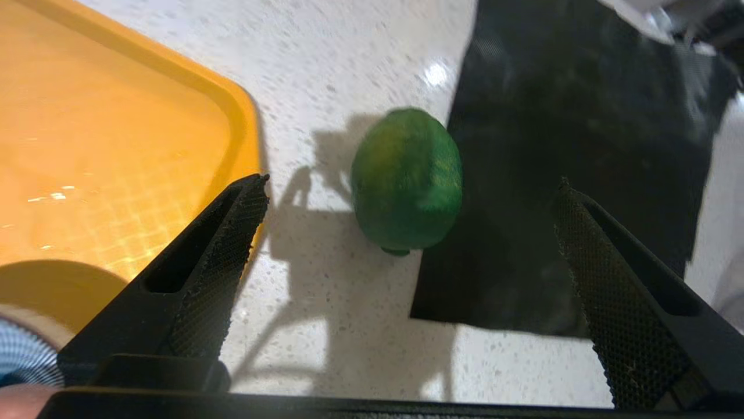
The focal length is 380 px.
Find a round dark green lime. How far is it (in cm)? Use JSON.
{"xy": [406, 178], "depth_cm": 19.4}
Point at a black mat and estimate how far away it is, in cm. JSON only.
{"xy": [558, 145], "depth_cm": 29.2}
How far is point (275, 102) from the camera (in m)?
0.232
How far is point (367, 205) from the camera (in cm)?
20.8
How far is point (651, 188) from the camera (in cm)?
31.9
